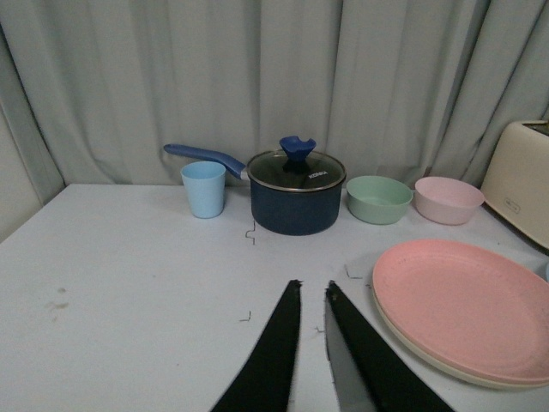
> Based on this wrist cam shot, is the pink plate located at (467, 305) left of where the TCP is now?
no
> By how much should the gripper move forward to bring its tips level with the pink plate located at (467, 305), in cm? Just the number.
23.5
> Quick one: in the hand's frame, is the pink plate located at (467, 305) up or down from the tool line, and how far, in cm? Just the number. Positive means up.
-24.9
